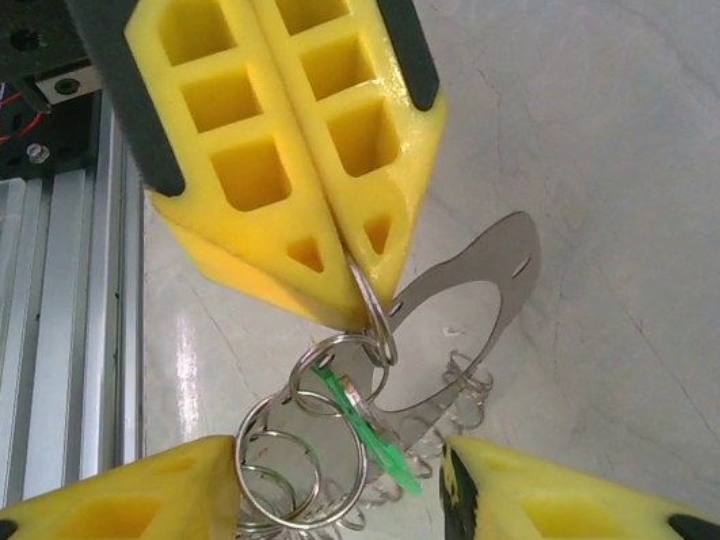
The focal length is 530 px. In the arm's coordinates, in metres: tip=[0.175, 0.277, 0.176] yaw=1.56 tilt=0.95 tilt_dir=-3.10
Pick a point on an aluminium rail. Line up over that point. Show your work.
Aluminium rail: at (53, 343)
Where the gripper would land: (364, 515)
Error right in the picture ≈ -0.172 m
Error up in the picture ≈ 0.088 m
Picture right, in the arm's axes = (cos(yaw), sin(yaw)) = (cos(1.56), sin(1.56)) = (0.011, 1.000)
Picture up, in the arm's axes = (-sin(yaw), cos(yaw)) = (-1.000, 0.011)
Move = error right · picture right + error up · picture up = -0.172 · (0.011, 1.000) + 0.088 · (-1.000, 0.011) = (-0.090, -0.171) m
Target = tip + move = (0.175, 0.277) + (-0.090, -0.171) = (0.085, 0.106) m
Length of the move = √((-0.090)² + (-0.171)²) = 0.193 m
Lined up before moving (within 0.02 m)? 0.193 ≥ 0.02, so no
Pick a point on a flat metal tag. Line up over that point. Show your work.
Flat metal tag: at (480, 310)
Where the gripper would land: (364, 515)
Error right in the picture ≈ 0.063 m
Error up in the picture ≈ 0.097 m
Picture right, in the arm's axes = (cos(yaw), sin(yaw)) = (cos(1.56), sin(1.56)) = (0.011, 1.000)
Picture up, in the arm's axes = (-sin(yaw), cos(yaw)) = (-1.000, 0.011)
Move = error right · picture right + error up · picture up = 0.063 · (0.011, 1.000) + 0.097 · (-1.000, 0.011) = (-0.096, 0.064) m
Target = tip + move = (0.175, 0.277) + (-0.096, 0.064) = (0.079, 0.341) m
Length of the move = √((-0.096)² + 0.064²) = 0.115 m
Lined up before moving (within 0.02 m)? 0.115 ≥ 0.02, so no
